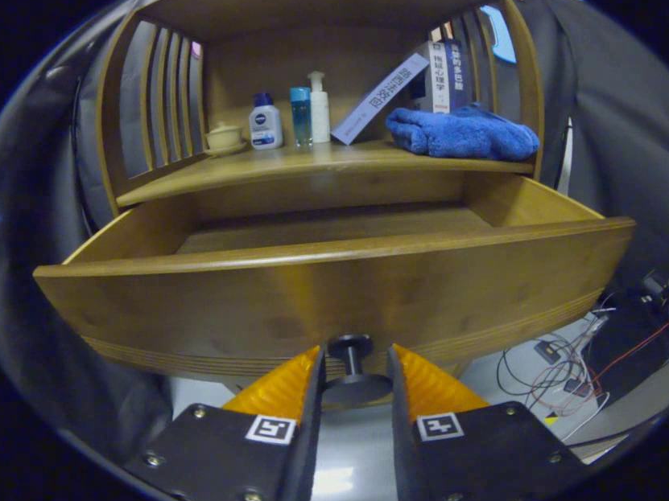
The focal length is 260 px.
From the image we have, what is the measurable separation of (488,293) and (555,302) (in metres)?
0.08

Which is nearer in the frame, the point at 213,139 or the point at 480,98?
the point at 480,98

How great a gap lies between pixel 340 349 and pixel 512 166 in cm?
30.4

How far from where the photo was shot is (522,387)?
23.60 inches

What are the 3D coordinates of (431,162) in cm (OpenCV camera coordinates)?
(10.2, -11.0, 25.5)

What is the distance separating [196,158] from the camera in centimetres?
46.5

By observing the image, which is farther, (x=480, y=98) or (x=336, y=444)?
(x=336, y=444)

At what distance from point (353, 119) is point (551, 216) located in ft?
1.12

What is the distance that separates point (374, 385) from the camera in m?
0.12

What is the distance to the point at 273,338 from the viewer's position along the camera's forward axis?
0.15m

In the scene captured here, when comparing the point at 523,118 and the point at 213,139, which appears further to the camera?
the point at 213,139

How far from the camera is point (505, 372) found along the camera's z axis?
0.67 meters

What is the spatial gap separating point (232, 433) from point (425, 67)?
546 millimetres

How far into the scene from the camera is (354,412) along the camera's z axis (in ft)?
1.88

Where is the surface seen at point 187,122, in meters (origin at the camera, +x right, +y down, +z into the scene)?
(-0.303, -0.291, 0.408)

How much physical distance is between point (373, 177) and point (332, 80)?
316 millimetres

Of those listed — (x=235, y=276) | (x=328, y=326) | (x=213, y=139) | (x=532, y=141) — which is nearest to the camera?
(x=235, y=276)

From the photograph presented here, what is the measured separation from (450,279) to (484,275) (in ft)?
0.08

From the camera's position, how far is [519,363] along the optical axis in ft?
2.25

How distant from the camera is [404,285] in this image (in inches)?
5.35

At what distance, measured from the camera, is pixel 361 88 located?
1.619 ft

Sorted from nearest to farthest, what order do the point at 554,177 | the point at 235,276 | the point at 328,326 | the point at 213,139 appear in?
the point at 235,276 < the point at 328,326 < the point at 213,139 < the point at 554,177

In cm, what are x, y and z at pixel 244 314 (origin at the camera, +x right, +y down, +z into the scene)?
(-5.2, 4.1, 14.0)
